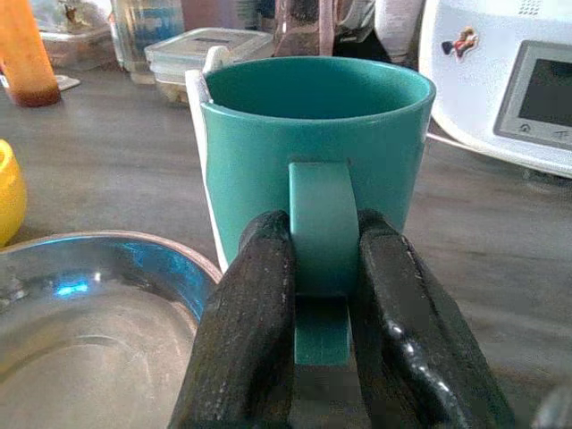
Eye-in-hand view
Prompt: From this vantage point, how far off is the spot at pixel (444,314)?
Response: 6.1 cm

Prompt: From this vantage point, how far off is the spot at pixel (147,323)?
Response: 16.9 cm

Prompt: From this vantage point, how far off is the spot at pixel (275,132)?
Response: 9.4 cm

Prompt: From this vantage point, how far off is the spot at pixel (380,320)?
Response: 6.2 cm

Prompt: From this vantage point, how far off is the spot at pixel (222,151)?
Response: 10.9 cm

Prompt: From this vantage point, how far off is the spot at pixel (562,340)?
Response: 17.7 cm

